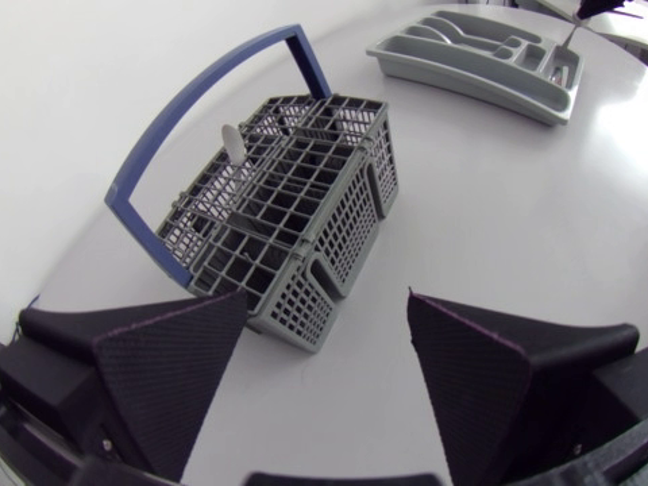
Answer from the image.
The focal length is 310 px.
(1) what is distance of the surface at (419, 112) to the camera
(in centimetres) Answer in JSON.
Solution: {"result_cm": 41.5}
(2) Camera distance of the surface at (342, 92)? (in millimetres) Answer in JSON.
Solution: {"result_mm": 502}
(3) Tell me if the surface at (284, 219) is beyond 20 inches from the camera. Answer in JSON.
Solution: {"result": false}
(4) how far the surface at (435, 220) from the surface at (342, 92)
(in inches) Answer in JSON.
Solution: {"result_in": 12.7}
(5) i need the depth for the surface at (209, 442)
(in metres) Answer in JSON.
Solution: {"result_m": 0.252}
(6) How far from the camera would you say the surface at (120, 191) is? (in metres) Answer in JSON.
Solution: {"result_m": 0.144}
